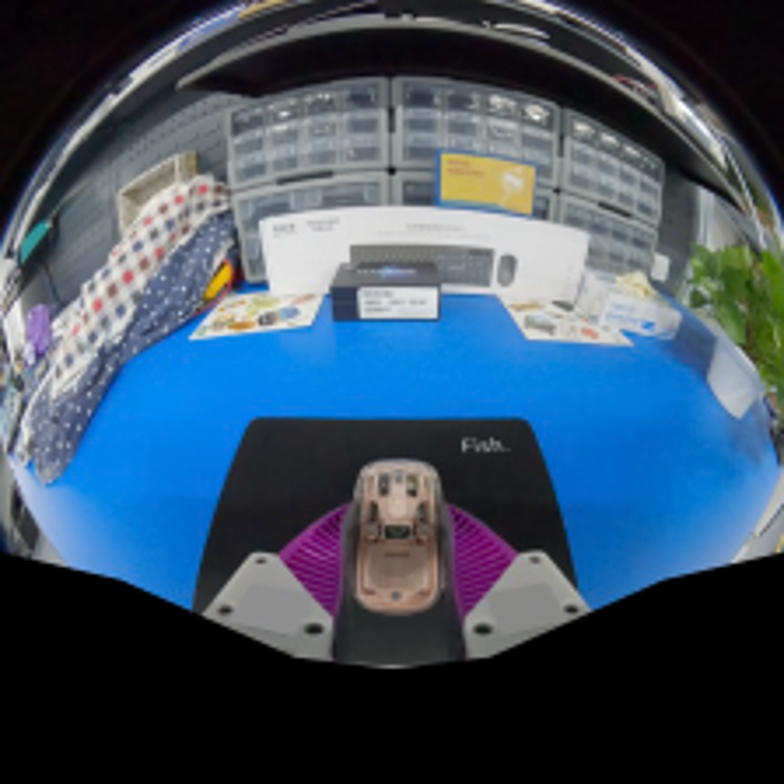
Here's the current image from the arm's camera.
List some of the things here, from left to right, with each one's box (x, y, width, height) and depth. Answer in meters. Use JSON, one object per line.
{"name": "black mouse pad", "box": [192, 420, 386, 192], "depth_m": 0.229}
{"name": "sticker sheet", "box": [192, 294, 130, 46], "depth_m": 0.453}
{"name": "clear plastic drawer cabinet", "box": [234, 175, 154, 109], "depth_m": 0.433}
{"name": "white keyboard box", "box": [259, 206, 329, 95], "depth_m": 0.438}
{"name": "small black box", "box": [332, 262, 109, 60], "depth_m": 0.386}
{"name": "clear plastic drawer cabinet", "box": [392, 172, 164, 48], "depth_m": 0.420}
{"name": "yellow box", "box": [438, 154, 98, 60], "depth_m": 0.354}
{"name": "sticker sheet", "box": [504, 301, 130, 45], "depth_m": 0.415}
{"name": "clear plastic drawer cabinet", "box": [560, 192, 98, 84], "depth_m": 0.441}

